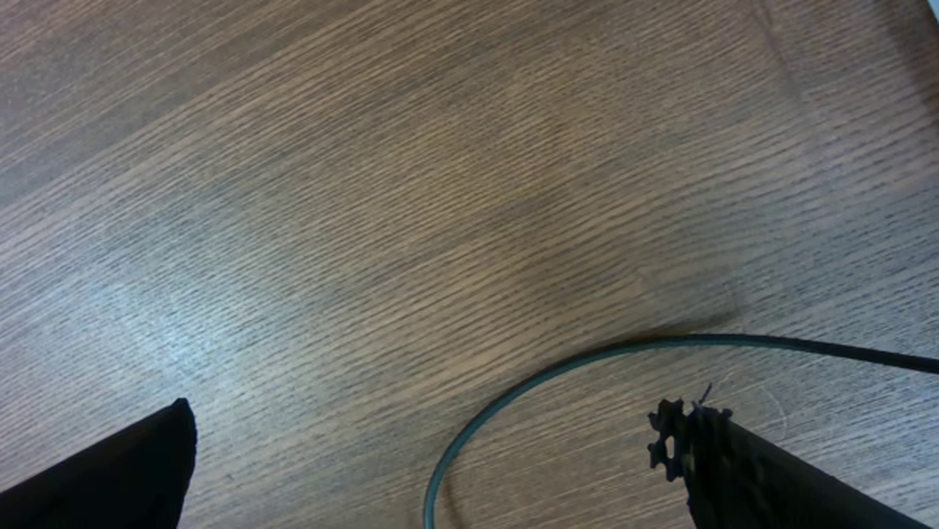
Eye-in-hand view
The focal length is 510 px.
### What's the approach-axis offset to the charger near x=559, y=367 from the fingertips (cm)? A rough figure will do.
8 cm or so.

### What's the lateral misalignment of the charger near x=559, y=367 relative to the jaws (cm)? A rough figure will do.
Roughly 4 cm to the right.

